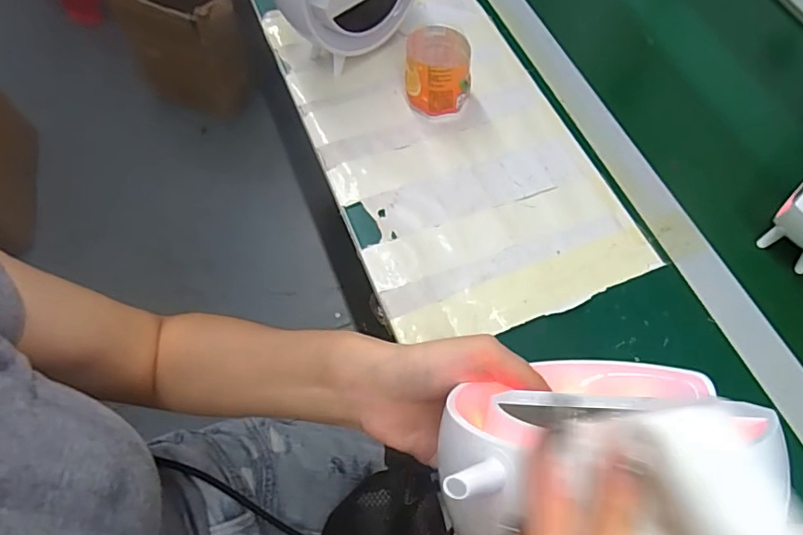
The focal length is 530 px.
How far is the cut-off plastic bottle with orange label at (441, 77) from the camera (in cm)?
51.1
